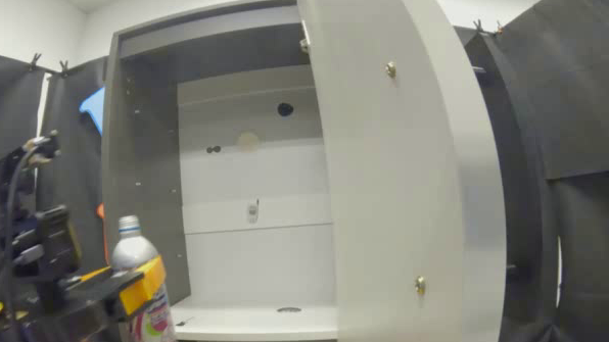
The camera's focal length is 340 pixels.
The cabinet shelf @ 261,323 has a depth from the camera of 46 cm.
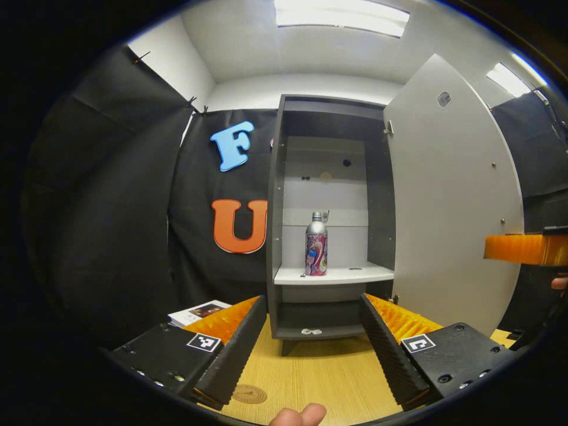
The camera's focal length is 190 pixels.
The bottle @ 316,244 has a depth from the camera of 48 cm.
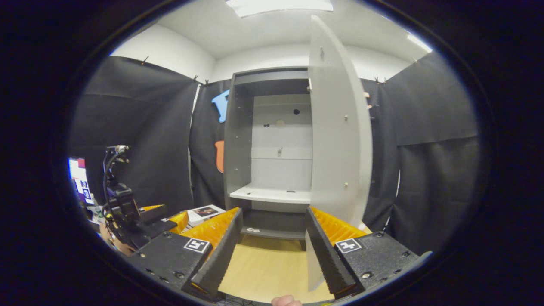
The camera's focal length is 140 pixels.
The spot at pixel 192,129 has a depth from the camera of 112 cm.
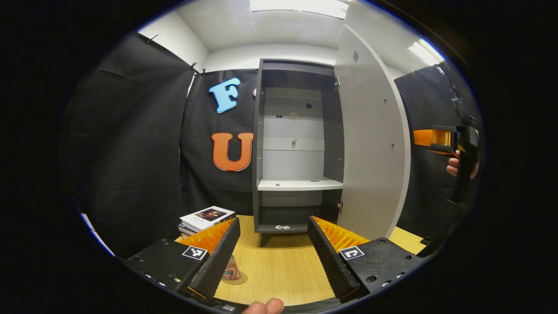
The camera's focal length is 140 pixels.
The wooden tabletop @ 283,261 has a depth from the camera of 42 cm.
